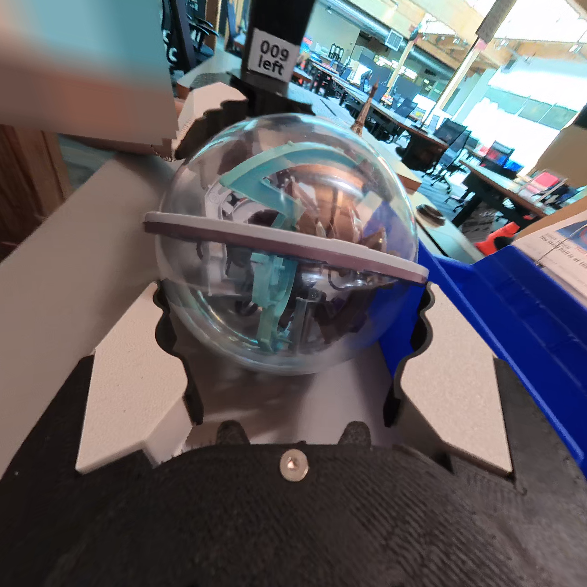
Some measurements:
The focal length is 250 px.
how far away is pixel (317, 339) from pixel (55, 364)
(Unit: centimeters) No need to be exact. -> 16 cm
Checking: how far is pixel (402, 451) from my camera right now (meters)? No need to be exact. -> 0.05 m
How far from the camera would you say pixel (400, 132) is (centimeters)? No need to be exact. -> 307 cm
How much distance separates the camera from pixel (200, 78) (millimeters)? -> 173 mm
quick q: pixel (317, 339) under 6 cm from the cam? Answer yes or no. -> no
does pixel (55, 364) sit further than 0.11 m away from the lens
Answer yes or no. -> yes
